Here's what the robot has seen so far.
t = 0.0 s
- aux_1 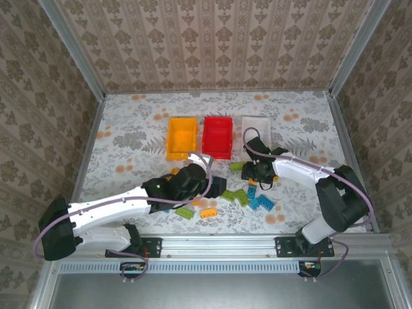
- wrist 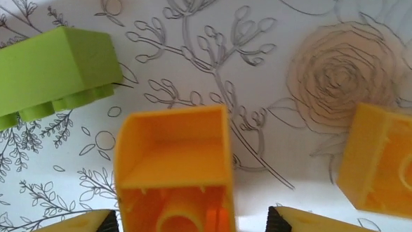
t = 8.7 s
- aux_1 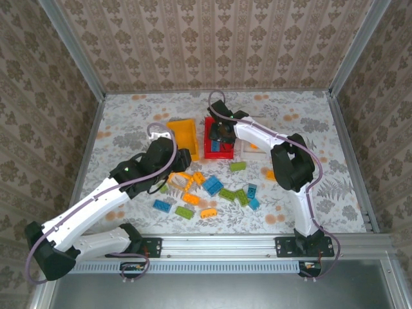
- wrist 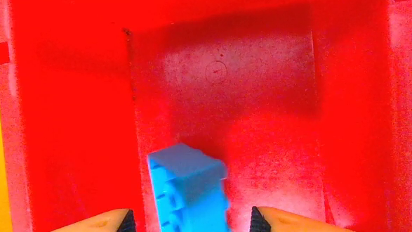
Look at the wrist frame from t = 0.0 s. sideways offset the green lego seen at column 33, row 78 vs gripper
4.8 cm to the left

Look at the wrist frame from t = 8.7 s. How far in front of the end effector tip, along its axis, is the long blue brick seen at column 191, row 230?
1.2 cm

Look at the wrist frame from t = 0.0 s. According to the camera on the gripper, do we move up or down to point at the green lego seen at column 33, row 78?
up

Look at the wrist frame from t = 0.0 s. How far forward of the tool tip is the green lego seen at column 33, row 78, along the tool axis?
1.0 cm

